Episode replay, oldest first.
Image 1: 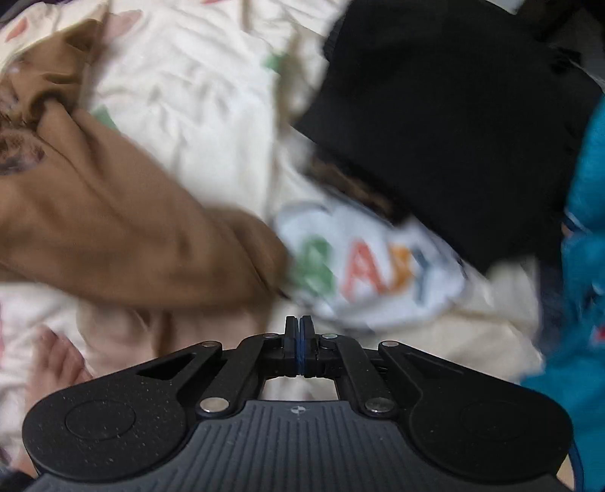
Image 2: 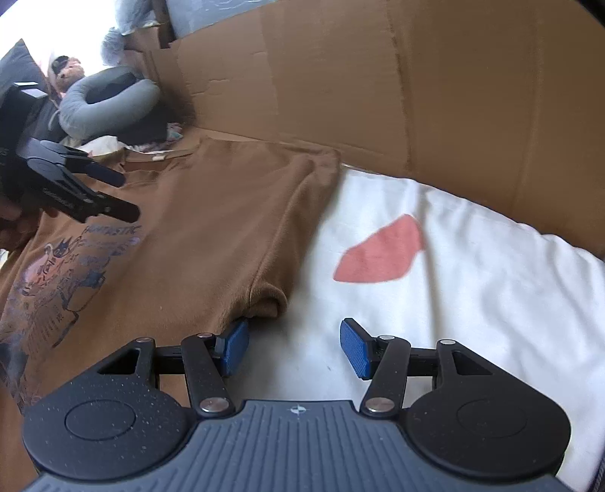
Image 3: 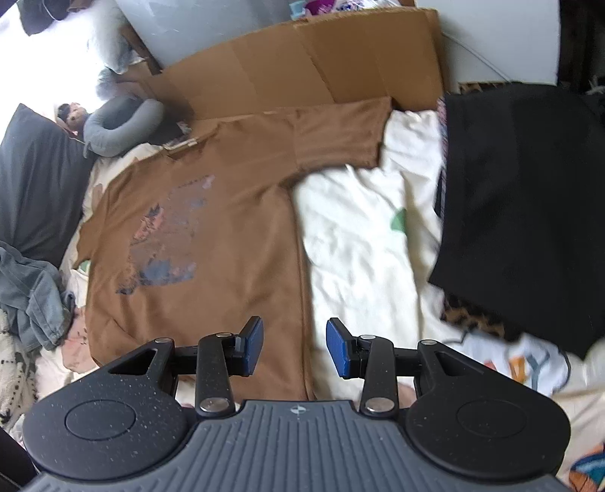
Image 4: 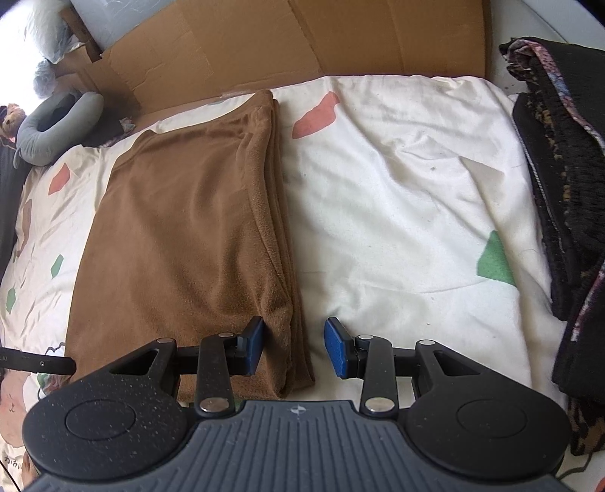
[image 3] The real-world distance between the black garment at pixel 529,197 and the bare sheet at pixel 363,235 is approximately 208 mm.
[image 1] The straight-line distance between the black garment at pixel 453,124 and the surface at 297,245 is 155 mm.
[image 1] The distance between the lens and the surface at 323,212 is 222 mm.
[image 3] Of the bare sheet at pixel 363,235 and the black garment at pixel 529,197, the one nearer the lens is the black garment.
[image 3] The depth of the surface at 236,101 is 614 mm.
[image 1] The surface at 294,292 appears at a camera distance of 211 mm.
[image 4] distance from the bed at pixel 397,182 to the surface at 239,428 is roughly 194 mm
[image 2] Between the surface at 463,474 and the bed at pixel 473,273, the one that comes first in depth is the surface at 463,474.
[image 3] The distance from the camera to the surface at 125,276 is 483 mm.
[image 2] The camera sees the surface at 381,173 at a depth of 309 mm.
